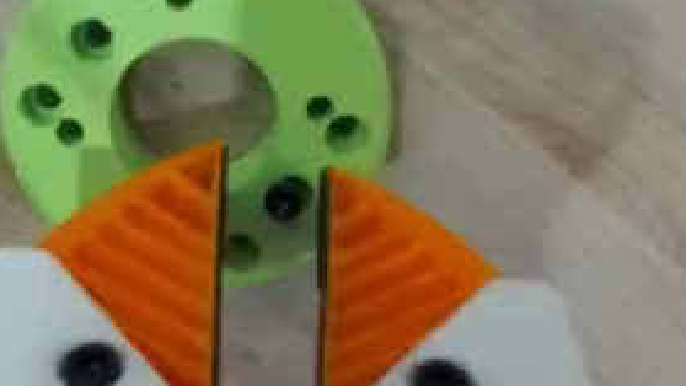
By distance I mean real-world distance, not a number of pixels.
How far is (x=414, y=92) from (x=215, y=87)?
0.049m

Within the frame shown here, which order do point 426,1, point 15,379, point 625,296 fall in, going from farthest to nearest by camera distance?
point 625,296, point 426,1, point 15,379

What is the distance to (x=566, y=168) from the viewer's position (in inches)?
9.27

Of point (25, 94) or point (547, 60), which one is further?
point (547, 60)

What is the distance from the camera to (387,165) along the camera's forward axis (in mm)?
230

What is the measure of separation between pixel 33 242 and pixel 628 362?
16.4 centimetres

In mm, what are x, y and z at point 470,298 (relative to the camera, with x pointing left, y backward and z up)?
(-23, -170, -19)

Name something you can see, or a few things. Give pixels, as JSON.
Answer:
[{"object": "lime ring", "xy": [193, 87]}]

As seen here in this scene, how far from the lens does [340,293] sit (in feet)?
0.558

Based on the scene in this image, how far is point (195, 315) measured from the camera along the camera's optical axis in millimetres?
159

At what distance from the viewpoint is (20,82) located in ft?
0.631

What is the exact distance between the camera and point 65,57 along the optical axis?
19.1cm

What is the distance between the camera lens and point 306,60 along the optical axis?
19.7cm

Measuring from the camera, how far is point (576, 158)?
0.235 metres

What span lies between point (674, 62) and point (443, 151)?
0.059 meters

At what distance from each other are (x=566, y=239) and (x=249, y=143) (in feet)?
0.286

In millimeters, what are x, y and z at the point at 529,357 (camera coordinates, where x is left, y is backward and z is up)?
(-30, -153, -27)

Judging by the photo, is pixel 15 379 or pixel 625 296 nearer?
pixel 15 379
